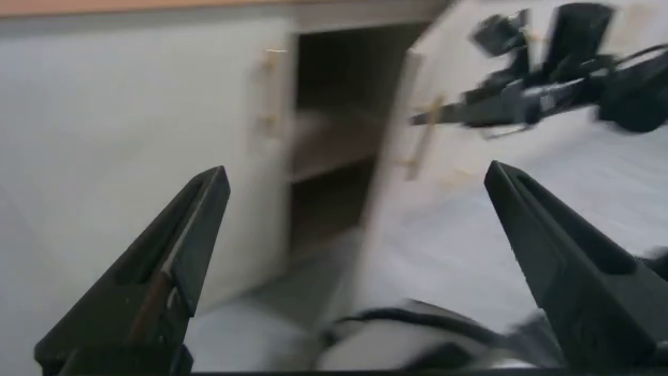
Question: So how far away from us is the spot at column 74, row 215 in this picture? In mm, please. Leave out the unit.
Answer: 477

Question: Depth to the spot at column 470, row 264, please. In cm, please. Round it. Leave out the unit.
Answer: 110

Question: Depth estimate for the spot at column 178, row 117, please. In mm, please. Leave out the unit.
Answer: 475

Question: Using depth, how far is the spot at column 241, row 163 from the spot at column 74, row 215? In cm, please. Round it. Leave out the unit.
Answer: 25

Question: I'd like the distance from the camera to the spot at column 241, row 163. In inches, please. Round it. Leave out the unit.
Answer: 23

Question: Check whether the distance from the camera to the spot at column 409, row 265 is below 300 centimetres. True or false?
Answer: True.

